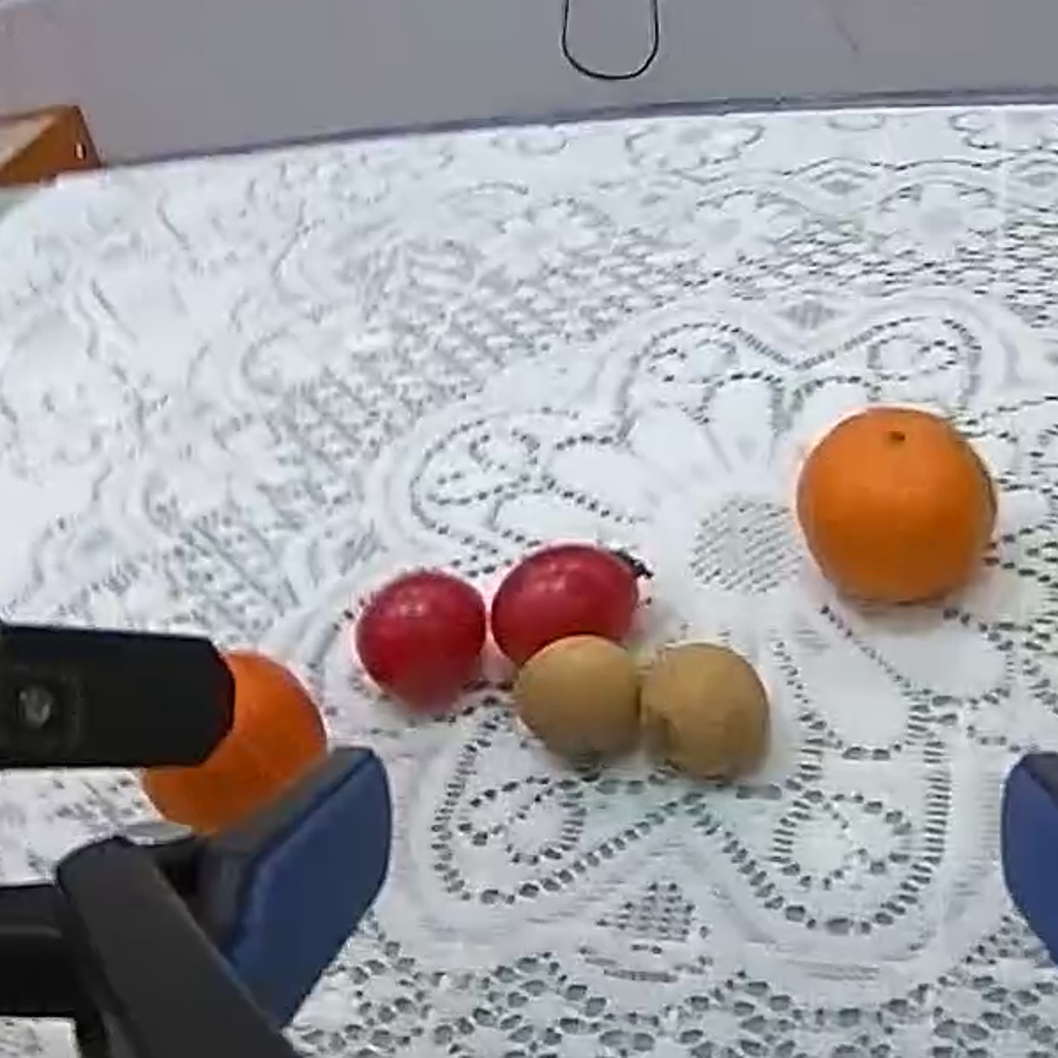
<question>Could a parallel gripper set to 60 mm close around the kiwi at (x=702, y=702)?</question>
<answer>yes</answer>
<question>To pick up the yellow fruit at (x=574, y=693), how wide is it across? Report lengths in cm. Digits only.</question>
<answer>2.8</answer>
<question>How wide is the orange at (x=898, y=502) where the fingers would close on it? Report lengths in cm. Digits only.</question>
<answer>4.6</answer>
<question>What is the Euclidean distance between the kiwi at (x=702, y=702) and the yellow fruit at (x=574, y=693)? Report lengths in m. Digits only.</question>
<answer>0.029</answer>
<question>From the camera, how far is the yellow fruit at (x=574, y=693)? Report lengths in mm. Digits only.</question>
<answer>280</answer>
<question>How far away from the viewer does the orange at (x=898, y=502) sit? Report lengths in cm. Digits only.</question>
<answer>29.4</answer>
